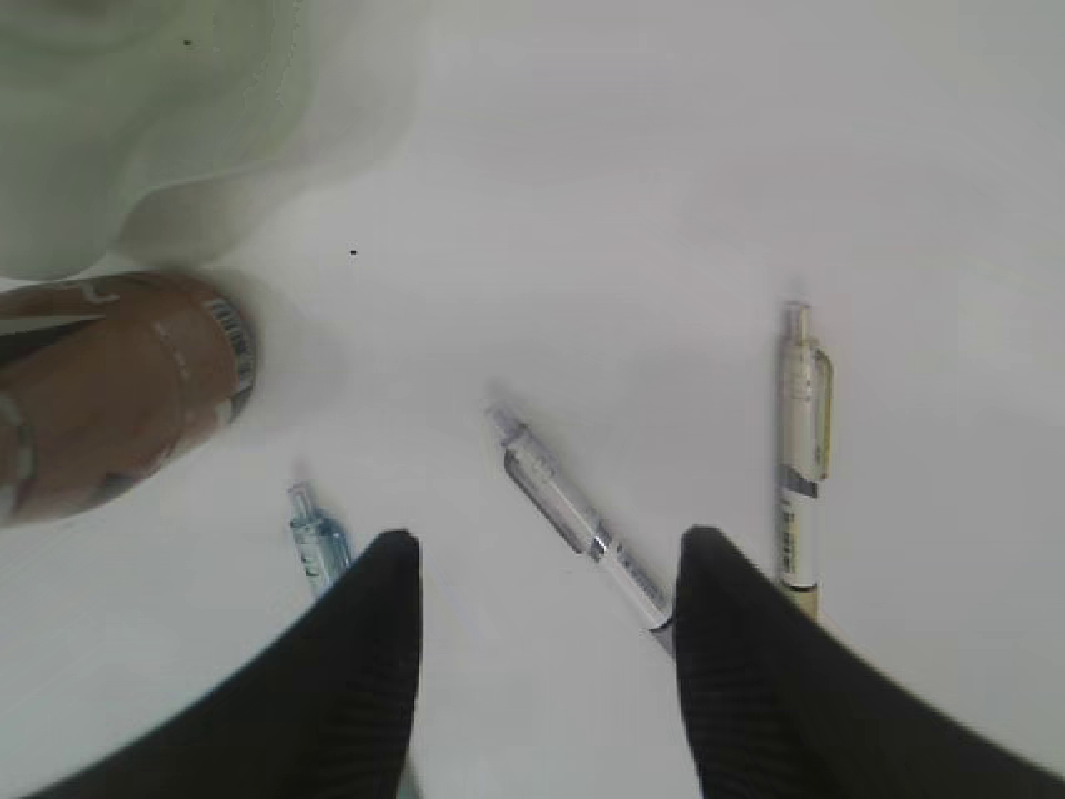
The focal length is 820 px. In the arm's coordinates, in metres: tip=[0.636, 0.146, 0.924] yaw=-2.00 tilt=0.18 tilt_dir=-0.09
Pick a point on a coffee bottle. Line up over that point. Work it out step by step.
Coffee bottle: pixel (100, 392)
Going straight down, the gripper lands at: (570, 376)
Gap right in the picture ≈ -0.106 m
Gap up in the picture ≈ 0.013 m
Picture right, in the arm's axes = (cos(yaw), sin(yaw)) = (cos(-2.00), sin(-2.00)) = (-0.416, -0.909)
Picture up, in the arm's axes = (-sin(yaw), cos(yaw)) = (0.909, -0.416)
Move = gap right × picture right + gap up × picture up = -0.106 × (-0.416, -0.909) + 0.013 × (0.909, -0.416) = (0.056, 0.091) m
Target = tip + move = (0.636, 0.146) + (0.056, 0.091) = (0.692, 0.237) m
Distance to move = √(0.056² + 0.091²) = 0.107 m
Already lined up (within 0.02 m)? 0.107 ≥ 0.02, so no
